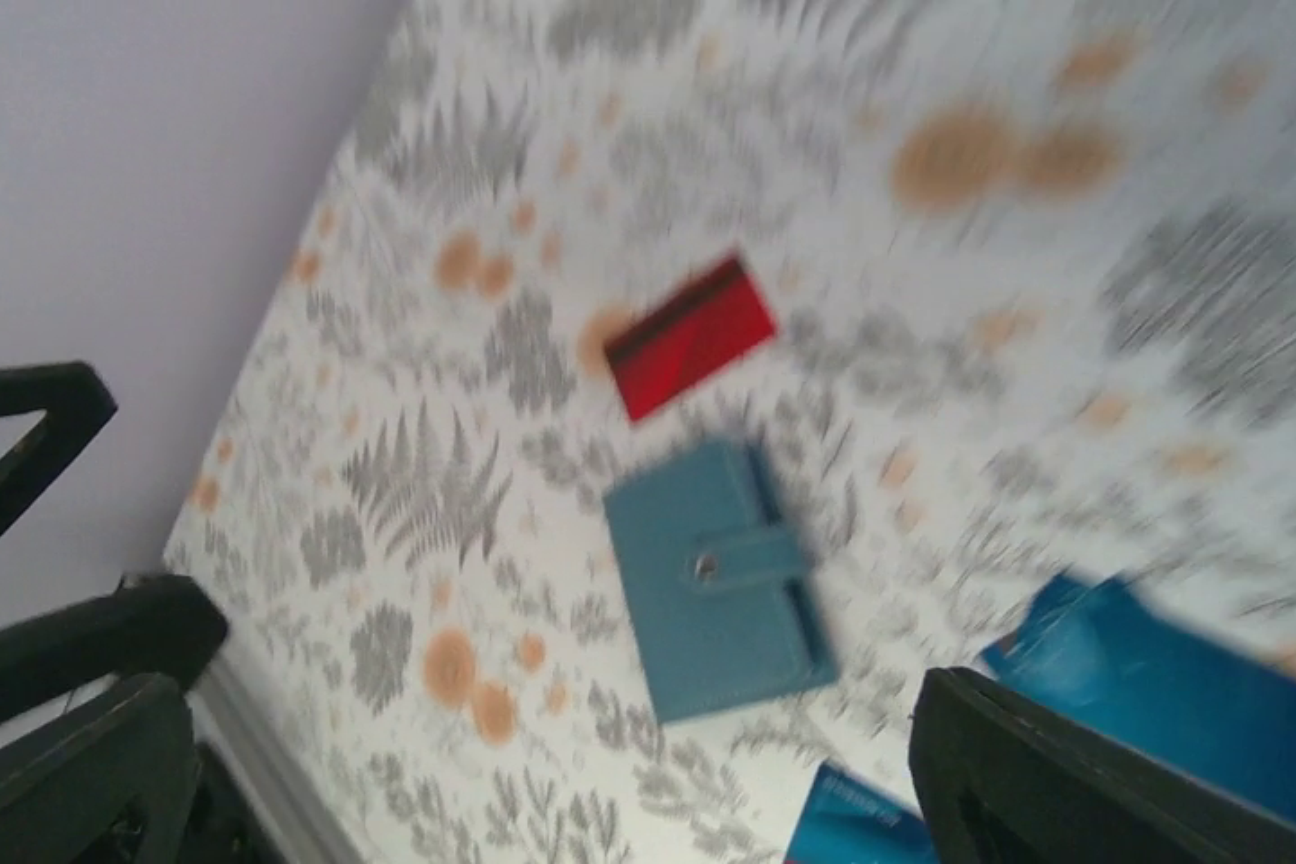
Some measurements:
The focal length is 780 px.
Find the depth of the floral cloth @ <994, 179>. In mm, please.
Approximately 299 mm.
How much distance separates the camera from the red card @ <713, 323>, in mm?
Depth: 366 mm.
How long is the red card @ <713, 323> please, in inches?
It measures roughly 3.2 in.
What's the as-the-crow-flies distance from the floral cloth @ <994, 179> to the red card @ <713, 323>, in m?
It's about 0.126 m.
